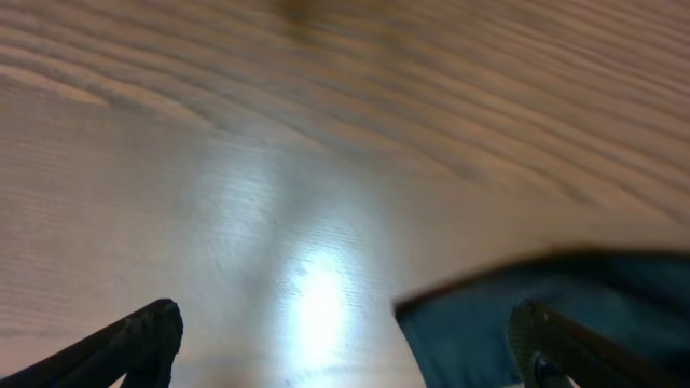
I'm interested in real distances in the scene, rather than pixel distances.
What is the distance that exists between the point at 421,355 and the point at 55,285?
287mm

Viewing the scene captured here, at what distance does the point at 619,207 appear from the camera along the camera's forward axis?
260 mm

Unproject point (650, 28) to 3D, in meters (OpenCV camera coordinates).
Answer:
(0.186, -0.102, 0.213)

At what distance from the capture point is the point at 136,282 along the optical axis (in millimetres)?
253

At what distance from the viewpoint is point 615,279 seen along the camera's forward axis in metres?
0.286

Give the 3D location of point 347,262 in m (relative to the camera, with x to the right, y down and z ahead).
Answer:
(0.000, 0.050, 0.260)

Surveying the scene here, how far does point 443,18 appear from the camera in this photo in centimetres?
20.3

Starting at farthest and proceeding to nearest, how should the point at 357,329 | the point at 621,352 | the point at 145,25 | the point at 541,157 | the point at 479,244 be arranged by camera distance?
the point at 357,329, the point at 479,244, the point at 541,157, the point at 145,25, the point at 621,352

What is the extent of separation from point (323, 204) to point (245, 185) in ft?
0.177

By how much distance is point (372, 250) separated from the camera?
258 mm

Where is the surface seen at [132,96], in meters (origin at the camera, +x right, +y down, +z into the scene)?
(-0.128, -0.059, 0.206)

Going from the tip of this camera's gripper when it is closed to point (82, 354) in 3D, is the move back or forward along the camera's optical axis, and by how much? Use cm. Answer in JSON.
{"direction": "back", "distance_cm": 3.1}

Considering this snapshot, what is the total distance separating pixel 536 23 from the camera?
0.681 ft

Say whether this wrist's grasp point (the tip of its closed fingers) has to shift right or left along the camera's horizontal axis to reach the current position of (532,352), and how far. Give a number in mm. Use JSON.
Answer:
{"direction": "right", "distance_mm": 47}

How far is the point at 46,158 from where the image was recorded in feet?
0.709

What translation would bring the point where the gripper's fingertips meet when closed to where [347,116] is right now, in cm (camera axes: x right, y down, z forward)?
(0.1, -8.3, 12.5)

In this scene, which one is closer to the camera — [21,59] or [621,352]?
[621,352]

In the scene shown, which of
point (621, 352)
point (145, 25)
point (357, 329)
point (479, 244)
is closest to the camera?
point (621, 352)

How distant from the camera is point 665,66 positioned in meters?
0.223

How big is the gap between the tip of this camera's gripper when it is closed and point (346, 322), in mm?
199

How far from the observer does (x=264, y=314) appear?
272 mm

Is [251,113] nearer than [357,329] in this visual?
Yes

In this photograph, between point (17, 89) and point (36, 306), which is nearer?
point (17, 89)

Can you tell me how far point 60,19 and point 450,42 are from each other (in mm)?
219

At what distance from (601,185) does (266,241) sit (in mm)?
245

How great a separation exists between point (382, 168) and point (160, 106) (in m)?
0.143

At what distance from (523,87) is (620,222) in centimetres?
13.9
